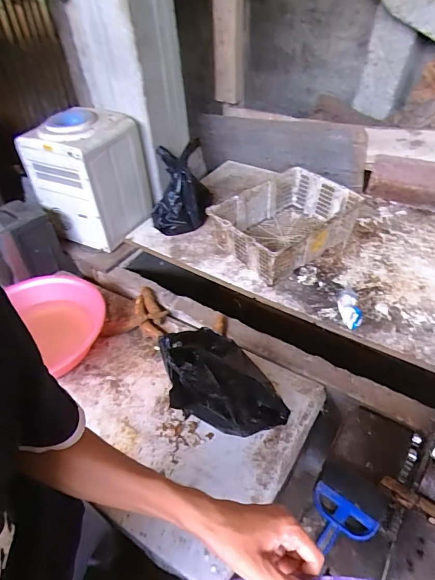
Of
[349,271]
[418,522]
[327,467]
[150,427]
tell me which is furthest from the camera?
[349,271]

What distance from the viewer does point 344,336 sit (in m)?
1.148

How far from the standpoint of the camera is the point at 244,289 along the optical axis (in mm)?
1285

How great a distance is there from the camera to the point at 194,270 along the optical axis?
1.363 metres

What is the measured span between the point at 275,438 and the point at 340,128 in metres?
1.167

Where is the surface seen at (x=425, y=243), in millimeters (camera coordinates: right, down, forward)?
(752, -168, 1422)

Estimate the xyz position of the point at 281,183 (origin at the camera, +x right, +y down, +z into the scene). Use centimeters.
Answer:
(25.6, -42.5, 156.8)

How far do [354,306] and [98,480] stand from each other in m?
0.906

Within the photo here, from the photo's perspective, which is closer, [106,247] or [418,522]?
[418,522]

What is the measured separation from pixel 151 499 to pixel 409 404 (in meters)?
0.825

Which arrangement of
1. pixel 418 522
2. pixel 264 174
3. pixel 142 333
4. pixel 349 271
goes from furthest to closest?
pixel 264 174 → pixel 349 271 → pixel 142 333 → pixel 418 522

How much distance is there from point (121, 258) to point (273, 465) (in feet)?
3.060

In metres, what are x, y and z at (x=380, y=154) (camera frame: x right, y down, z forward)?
(0.640, -0.530, 1.541)

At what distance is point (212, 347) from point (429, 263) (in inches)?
34.77

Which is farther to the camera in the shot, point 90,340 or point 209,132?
point 209,132

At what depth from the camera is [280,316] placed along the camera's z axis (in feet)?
4.052

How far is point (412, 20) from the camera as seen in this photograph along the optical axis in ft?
7.038

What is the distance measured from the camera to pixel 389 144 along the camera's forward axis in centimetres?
151.3

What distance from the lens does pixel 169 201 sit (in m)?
1.417

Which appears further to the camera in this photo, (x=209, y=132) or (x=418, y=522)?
(x=209, y=132)

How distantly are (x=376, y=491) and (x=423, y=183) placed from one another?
3.864ft

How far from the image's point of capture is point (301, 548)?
384 millimetres

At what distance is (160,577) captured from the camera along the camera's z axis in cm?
103.4
